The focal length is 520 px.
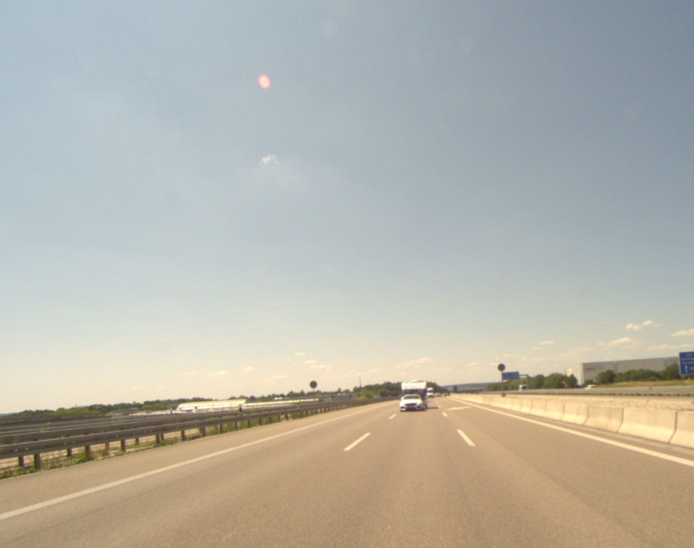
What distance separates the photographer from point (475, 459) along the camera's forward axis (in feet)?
37.5

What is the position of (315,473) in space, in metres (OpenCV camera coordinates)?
(-0.68, 4.15, 10.54)

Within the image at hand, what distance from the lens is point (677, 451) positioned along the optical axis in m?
10.6

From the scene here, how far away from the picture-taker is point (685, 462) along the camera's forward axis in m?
8.99

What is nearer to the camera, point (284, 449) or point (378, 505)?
point (378, 505)

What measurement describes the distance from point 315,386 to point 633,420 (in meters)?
39.9

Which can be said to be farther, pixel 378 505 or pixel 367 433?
pixel 367 433

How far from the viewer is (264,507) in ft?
24.6

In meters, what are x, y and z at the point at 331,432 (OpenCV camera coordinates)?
(-0.69, 6.78, 22.00)

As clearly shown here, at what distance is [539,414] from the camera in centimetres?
2568

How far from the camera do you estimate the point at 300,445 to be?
16913mm

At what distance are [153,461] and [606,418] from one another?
1429 centimetres

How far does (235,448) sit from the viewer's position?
17353mm

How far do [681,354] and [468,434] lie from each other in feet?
220

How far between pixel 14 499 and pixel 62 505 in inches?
61.3

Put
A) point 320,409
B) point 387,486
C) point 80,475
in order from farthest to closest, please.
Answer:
point 320,409, point 80,475, point 387,486

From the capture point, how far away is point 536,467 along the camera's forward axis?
971 centimetres

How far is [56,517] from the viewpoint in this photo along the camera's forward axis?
7.84m

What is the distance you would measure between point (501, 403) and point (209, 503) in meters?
36.9

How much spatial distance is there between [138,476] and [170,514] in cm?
477

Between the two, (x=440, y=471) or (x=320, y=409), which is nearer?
(x=440, y=471)

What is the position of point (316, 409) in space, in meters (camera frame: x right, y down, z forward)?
(-2.51, 11.50, 44.15)

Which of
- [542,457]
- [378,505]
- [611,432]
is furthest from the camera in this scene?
[611,432]
